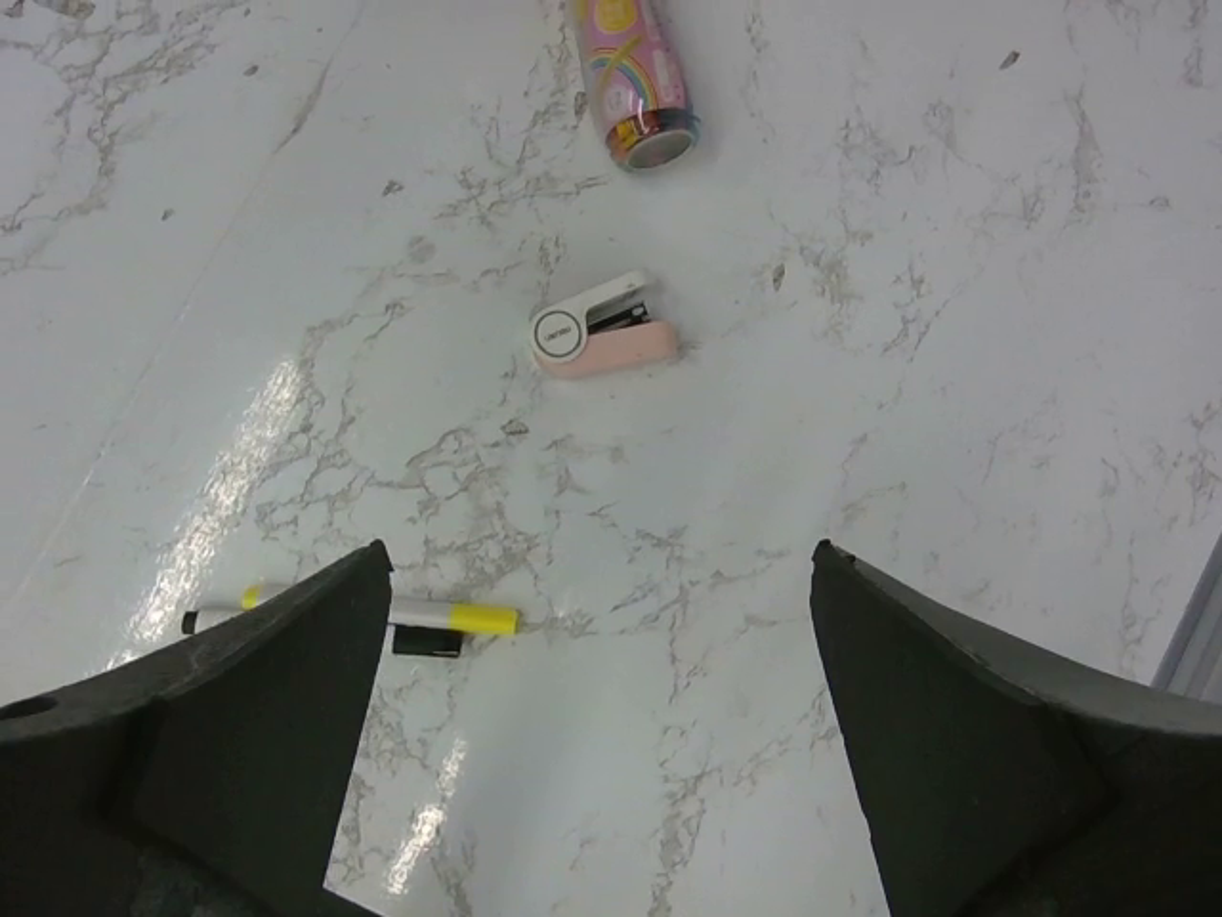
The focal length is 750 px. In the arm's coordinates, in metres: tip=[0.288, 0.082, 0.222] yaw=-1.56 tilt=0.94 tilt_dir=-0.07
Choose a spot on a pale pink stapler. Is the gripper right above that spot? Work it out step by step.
Pale pink stapler: at (596, 333)
Spot straight below the gripper: (554, 533)
Gap right in the picture ≈ 0.019 m
Gap up in the picture ≈ 0.091 m
Picture right, in the arm's axes = (cos(yaw), sin(yaw)) = (cos(-1.56), sin(-1.56)) = (0.011, -1.000)
Picture up, in the arm's axes = (-sin(yaw), cos(yaw)) = (1.000, 0.011)
Move = gap right × picture right + gap up × picture up = 0.019 × (0.011, -1.000) + 0.091 × (1.000, 0.011) = (0.091, -0.018) m
Goal = tip + move = (0.288, 0.082) + (0.091, -0.018) = (0.379, 0.064) m
Distance to move = √(0.091² + (-0.018)²) = 0.093 m
Lined up (within 0.02 m)? 0.093 ≥ 0.02, so no
